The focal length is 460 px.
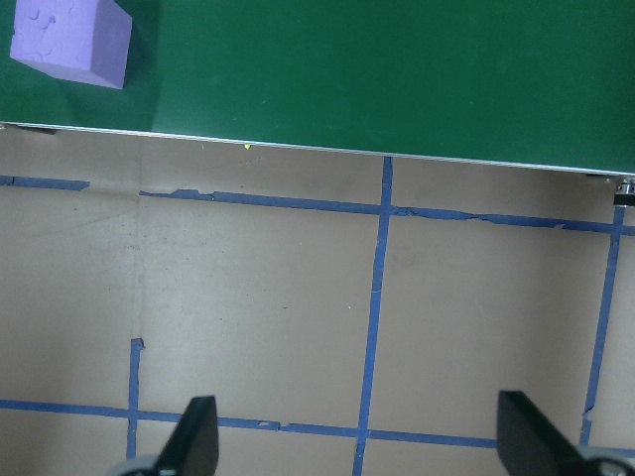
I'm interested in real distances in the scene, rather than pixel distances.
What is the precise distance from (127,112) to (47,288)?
0.222 m

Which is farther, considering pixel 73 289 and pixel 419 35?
pixel 73 289

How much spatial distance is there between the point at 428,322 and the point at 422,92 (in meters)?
0.233

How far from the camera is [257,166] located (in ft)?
1.524

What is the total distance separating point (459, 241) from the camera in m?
0.471

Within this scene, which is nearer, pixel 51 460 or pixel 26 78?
pixel 26 78

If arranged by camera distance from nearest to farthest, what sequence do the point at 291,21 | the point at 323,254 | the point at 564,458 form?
the point at 564,458
the point at 291,21
the point at 323,254

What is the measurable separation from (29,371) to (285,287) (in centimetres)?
29.0

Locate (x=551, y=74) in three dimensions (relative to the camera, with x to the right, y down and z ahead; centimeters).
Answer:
(19.3, -13.7, 38.5)

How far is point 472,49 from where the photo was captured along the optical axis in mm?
384

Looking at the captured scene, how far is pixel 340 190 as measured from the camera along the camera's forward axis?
0.466 metres

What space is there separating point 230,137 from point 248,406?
0.284 metres

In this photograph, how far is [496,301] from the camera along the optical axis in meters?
0.477

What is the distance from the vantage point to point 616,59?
384 mm

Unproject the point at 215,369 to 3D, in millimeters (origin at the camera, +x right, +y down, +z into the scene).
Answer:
(-112, 140, 487)

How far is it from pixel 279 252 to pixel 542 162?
0.847ft

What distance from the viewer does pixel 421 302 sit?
478 millimetres

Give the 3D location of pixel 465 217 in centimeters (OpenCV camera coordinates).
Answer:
(14.7, -2.0, 46.8)

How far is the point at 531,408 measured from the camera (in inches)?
5.18

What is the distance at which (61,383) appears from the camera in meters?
0.490

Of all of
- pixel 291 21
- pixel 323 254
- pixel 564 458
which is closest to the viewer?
pixel 564 458

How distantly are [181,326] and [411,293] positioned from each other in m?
0.244
